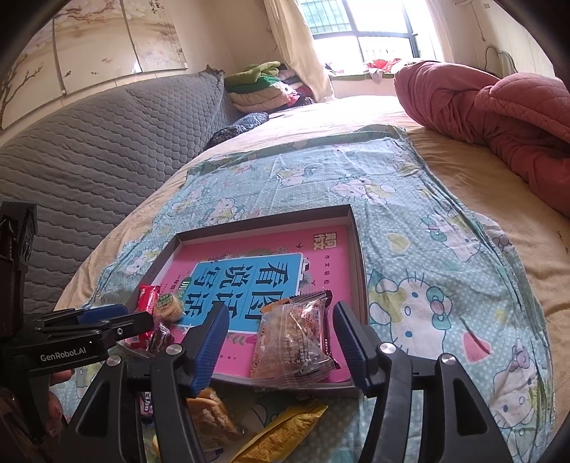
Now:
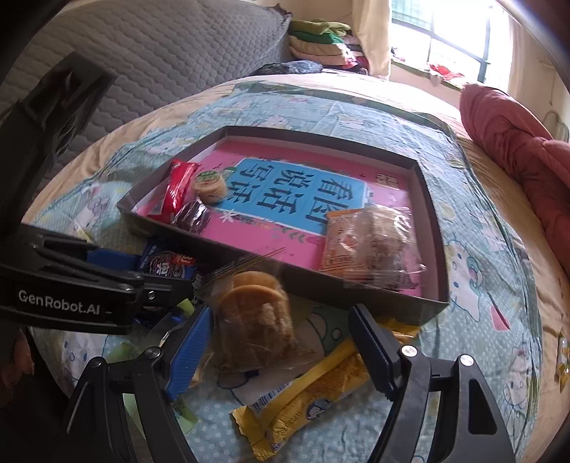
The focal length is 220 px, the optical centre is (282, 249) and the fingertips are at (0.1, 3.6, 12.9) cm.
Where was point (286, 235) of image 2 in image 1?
[230, 341]
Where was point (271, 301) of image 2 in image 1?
[207, 407]
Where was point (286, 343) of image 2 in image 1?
[231, 432]
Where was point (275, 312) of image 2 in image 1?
[212, 414]
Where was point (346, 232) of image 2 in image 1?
[266, 334]
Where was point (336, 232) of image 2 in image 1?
[261, 333]
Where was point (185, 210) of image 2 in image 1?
[152, 338]
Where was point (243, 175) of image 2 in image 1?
[196, 284]
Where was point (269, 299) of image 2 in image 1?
[206, 406]
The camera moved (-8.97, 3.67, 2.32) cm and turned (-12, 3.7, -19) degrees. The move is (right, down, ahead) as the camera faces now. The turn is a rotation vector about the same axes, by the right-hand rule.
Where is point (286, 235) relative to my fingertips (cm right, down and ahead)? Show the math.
In image 1: (230, 341)
Lens distortion: too large to triangulate
Depth ≈ 18.8 cm
Right of the camera = (x − centre x) × depth ÷ focal length = (286 − 282) × 18.8 ÷ 220 = 0.3 cm
Down from the camera = (y − centre y) × depth ÷ focal length = (235 − 249) × 18.8 ÷ 220 = -1.2 cm
Offset = (right, down, depth) − fingertips = (0.3, -1.2, 18.8) − (0.1, 3.6, 12.9) = (0.2, -4.8, 5.9) cm
If I closed now, would that point be between the fingertips? no
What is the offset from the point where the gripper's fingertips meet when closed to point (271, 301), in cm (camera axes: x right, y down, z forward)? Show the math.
In image 1: (207, 407)
Lens distortion: too large to triangulate
Depth ≈ 11.7 cm
Right of the camera = (x − centre x) × depth ÷ focal length = (271 − 282) × 11.7 ÷ 220 = -0.6 cm
Down from the camera = (y − centre y) × depth ÷ focal length = (301 − 249) × 11.7 ÷ 220 = 2.8 cm
Offset = (right, down, depth) − fingertips = (-0.6, 2.8, 11.7) − (0.1, 3.6, 12.9) = (-0.7, -0.8, -1.2) cm
If I closed now, would that point be between the fingertips? maybe
